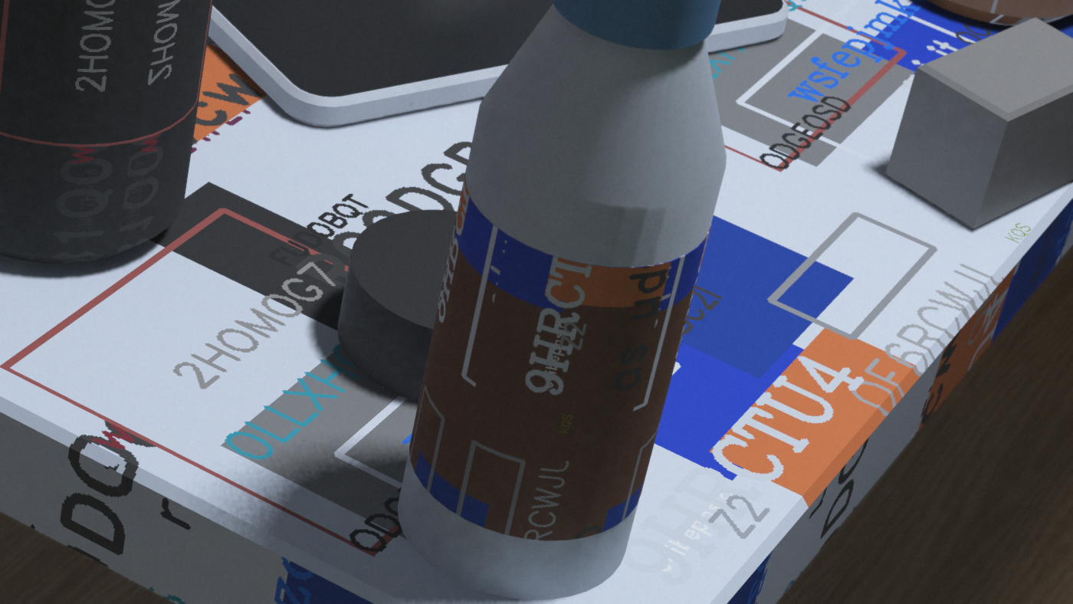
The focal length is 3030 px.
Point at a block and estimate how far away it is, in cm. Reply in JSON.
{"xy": [989, 124], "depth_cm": 72.0}
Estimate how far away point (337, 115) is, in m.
0.71
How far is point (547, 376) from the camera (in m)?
0.56
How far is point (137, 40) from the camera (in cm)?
61.9
